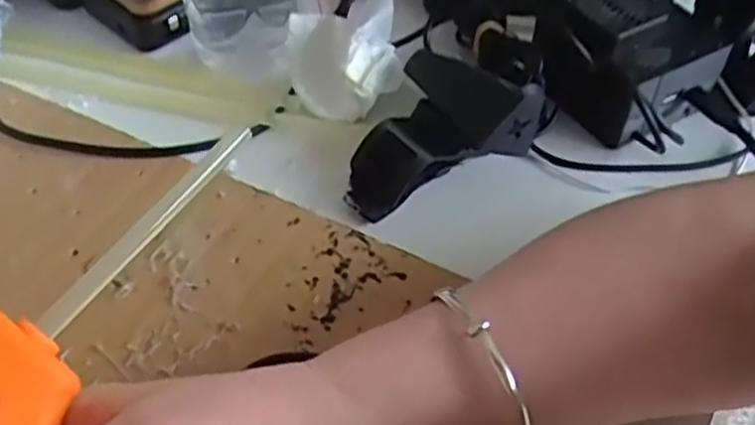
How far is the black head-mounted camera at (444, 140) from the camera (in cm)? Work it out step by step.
Edge pixels: (464, 62), (370, 221)
Physical size ≈ 8.9 cm
Size in the image = √((464 − 370)² + (221 − 62)²) = 185 px
Focal length ≈ 760 px
Depth = focal length × physical size / size in the image = 760 × 8.9 / 185 = 36.6 cm
